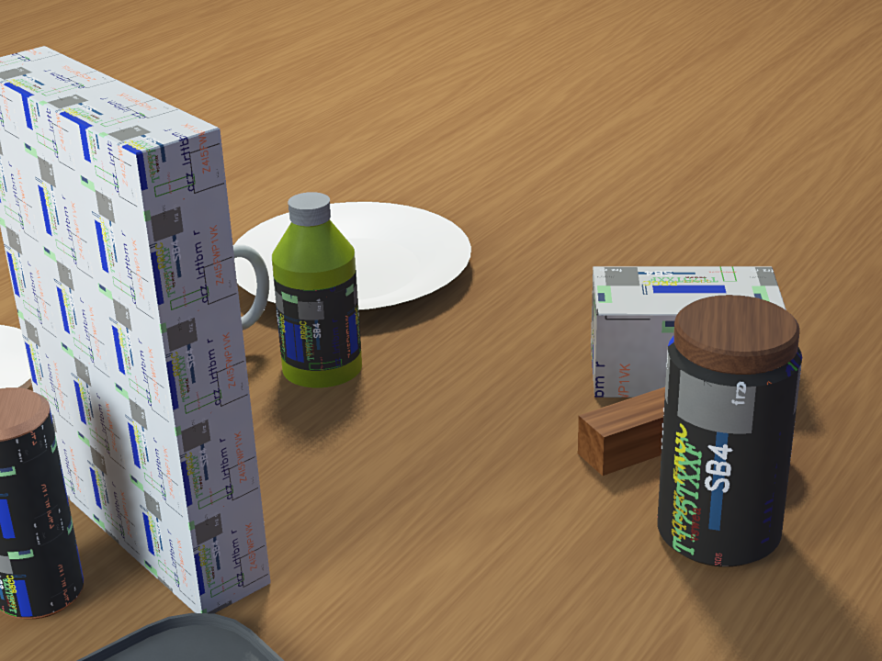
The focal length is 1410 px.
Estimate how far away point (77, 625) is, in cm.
82.7
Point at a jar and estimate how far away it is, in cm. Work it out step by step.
Pixel: (728, 429)
Edges: (711, 564), (741, 295)
Apparent size = sqrt((741 - 711)^2 + (564 - 295)^2) = 271 px
Physical size: about 16.4 cm
Depth = focal length * physical size / apparent size = 1410 * 16.4 / 271 = 85.3 cm
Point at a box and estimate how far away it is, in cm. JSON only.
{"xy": [134, 319], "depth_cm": 75.2}
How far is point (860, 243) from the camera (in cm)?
123.5
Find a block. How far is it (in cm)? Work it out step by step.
Pixel: (622, 432)
Edges: (615, 403), (635, 464)
Apparent size = sqrt((635 - 615)^2 + (464 - 403)^2) = 64 px
Physical size: about 4.3 cm
Depth = focal length * physical size / apparent size = 1410 * 4.3 / 64 = 94.7 cm
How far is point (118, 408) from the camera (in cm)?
81.4
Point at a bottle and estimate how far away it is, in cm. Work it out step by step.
Pixel: (316, 296)
Edges: (307, 193), (325, 387)
Apparent size = sqrt((325 - 307)^2 + (387 - 193)^2) = 195 px
Physical size: about 14.6 cm
Depth = focal length * physical size / apparent size = 1410 * 14.6 / 195 = 105.6 cm
